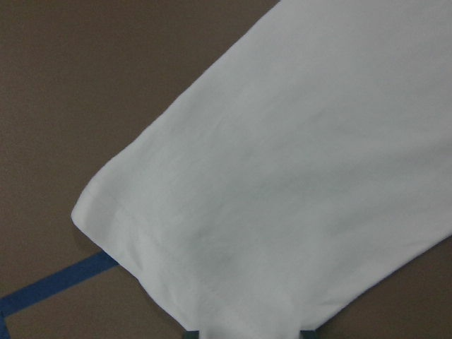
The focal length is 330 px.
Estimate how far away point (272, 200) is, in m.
0.171
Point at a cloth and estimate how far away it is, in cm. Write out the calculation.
Position in the image: (291, 180)
Edge pixels: (215, 62), (404, 263)
Span in the image = √((404 − 215)² + (263 − 62)²) = 276 px
Real span ≈ 14.4 cm
Depth = focal length × real span / span in the image = 330 × 14.4 / 276 = 17.2 cm
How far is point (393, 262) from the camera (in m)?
0.164
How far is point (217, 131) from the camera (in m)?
0.177
